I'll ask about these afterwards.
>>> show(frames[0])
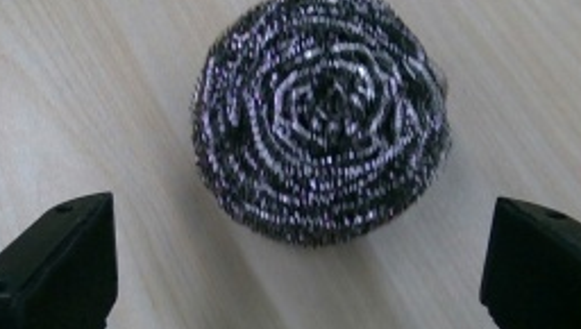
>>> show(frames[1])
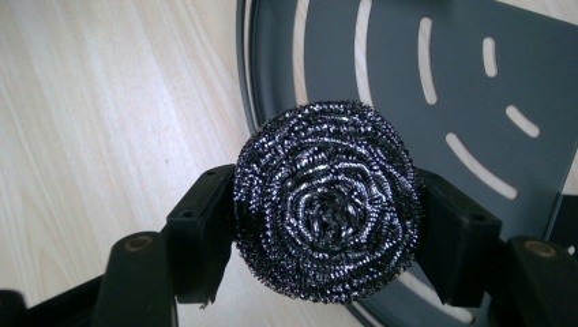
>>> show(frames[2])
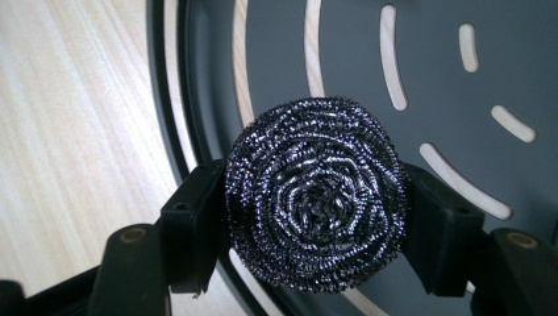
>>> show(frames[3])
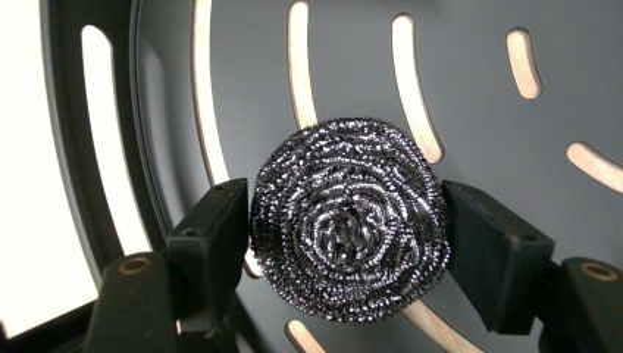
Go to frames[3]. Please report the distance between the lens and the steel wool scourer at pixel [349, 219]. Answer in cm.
It's 7.1 cm away.
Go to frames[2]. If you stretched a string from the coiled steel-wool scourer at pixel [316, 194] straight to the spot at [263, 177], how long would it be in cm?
Somewhere around 1.3 cm.
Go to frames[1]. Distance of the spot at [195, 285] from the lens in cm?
6.3 cm, roughly.
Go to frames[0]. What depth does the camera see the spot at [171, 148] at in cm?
I'd say 14.0 cm.
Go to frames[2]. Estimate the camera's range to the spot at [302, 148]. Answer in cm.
Roughly 7.0 cm from the viewpoint.
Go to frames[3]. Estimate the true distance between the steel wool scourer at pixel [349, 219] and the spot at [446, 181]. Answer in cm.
The distance is about 3.6 cm.
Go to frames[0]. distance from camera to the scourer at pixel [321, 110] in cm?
The depth is 10.4 cm.
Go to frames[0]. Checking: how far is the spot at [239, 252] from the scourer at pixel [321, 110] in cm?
Roughly 5.2 cm.
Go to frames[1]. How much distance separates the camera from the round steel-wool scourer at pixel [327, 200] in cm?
I'd say 6.8 cm.
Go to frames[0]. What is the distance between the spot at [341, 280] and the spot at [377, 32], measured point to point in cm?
It comes to 6.7 cm.
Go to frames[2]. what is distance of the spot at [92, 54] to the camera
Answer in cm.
16.8 cm from the camera.
